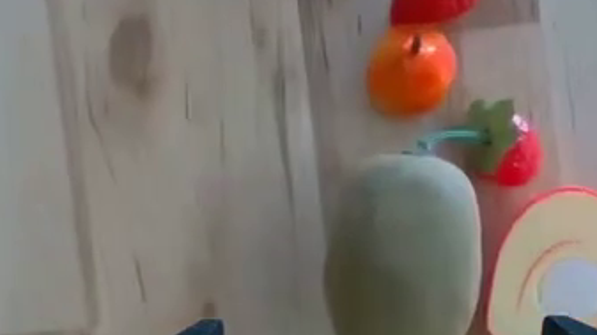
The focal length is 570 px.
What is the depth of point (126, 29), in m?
0.215
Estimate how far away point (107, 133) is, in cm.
21.5
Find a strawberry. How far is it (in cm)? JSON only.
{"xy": [509, 146], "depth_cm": 18.8}
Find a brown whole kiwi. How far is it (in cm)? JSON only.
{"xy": [403, 266], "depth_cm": 16.8}
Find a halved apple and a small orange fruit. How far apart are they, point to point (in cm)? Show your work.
Halved apple: pixel (580, 289), depth ≈ 17.8 cm
Small orange fruit: pixel (411, 70), depth ≈ 18.2 cm
Offset in the image plane ≈ 8.7 cm
Depth offset = 18.2 - 17.8 = 0.4 cm
Total distance = √(offset in the image plane² + depth offset²) = √(8.7² + 0.4²) = 8.7 cm
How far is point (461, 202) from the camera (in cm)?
17.0
